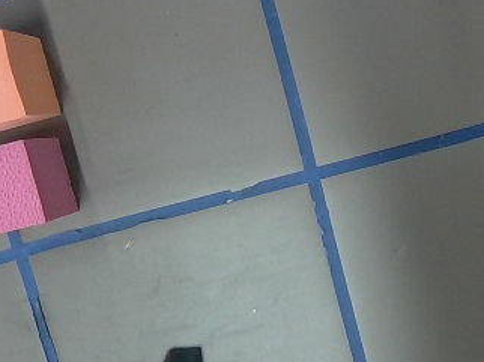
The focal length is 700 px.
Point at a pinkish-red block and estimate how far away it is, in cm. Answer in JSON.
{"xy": [11, 187], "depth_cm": 49.0}
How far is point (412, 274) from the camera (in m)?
0.540
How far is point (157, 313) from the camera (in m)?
0.557
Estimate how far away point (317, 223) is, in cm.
54.0
